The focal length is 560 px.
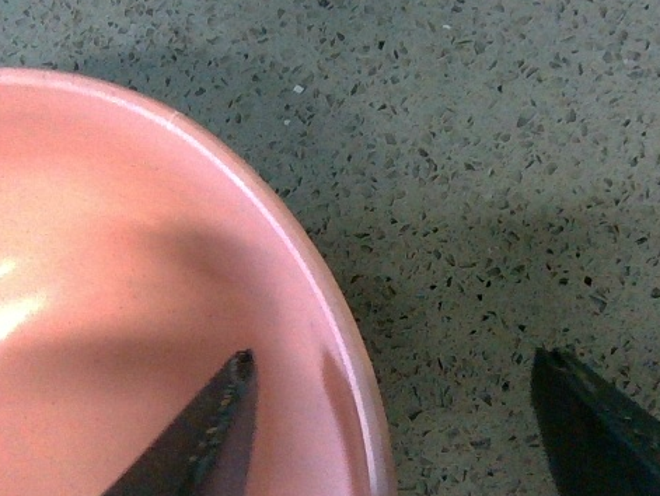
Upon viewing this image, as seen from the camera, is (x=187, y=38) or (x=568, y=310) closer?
(x=568, y=310)

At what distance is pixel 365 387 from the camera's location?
0.255 ft

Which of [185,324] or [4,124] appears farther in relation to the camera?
[185,324]

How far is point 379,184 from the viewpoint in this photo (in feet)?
0.444

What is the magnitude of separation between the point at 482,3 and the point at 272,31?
5.5cm

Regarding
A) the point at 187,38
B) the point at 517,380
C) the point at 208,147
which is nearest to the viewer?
the point at 208,147

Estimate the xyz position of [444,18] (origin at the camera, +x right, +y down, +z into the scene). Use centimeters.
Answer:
(2.9, -5.8, 14.1)

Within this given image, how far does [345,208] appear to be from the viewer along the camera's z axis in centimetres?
13.6

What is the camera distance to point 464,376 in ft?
0.409

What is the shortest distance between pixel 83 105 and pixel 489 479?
10.9cm

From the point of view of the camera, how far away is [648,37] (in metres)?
0.132

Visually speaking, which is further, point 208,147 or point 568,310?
point 568,310

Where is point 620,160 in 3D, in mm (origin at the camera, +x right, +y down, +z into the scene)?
(67, -20, 128)

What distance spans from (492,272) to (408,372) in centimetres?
3.0

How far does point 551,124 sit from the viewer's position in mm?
132

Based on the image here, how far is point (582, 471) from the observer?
0.083 meters

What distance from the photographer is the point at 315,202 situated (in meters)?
0.137

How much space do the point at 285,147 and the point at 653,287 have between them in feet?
0.299

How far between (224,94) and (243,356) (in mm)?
79

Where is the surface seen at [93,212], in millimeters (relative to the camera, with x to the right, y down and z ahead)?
(-52, -8, 121)

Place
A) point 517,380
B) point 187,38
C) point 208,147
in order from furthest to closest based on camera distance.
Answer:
point 187,38 → point 517,380 → point 208,147

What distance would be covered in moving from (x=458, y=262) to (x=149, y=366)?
76 mm

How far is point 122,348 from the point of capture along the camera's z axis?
131mm
